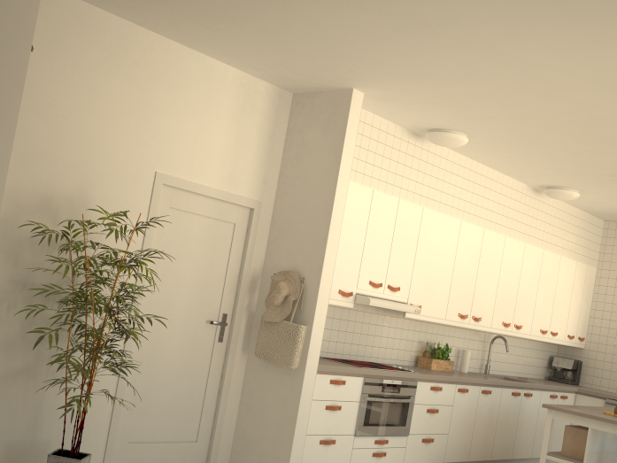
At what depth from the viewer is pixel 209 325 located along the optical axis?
18.4ft

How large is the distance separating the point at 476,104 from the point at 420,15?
152 cm

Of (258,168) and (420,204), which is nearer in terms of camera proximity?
(258,168)

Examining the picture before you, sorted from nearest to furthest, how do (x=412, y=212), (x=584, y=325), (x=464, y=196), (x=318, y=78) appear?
(x=318, y=78) < (x=412, y=212) < (x=464, y=196) < (x=584, y=325)

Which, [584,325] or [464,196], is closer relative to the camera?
[464,196]

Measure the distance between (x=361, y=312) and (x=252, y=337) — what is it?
1268 mm

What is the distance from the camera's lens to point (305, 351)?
214 inches

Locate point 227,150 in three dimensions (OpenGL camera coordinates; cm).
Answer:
(-57, 58, -560)

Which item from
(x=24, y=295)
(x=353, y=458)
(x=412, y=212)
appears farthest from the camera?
(x=412, y=212)

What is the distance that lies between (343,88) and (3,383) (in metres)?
2.99

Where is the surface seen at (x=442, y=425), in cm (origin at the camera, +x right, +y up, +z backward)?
(116, -168, -675)

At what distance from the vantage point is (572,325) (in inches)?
350

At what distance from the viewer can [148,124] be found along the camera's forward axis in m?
5.12

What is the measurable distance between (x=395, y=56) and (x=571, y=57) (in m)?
1.02

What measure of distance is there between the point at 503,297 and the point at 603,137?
243 cm

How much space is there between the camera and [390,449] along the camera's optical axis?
20.5ft

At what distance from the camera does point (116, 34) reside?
16.1 feet

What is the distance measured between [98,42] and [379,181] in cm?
247

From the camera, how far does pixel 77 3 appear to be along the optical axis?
15.5 ft

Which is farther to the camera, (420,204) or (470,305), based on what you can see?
(470,305)

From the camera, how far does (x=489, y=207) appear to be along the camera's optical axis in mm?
7486

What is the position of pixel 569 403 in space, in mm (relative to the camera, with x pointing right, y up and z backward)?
(2846, -1871, -8474)

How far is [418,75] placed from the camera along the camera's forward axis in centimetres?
506
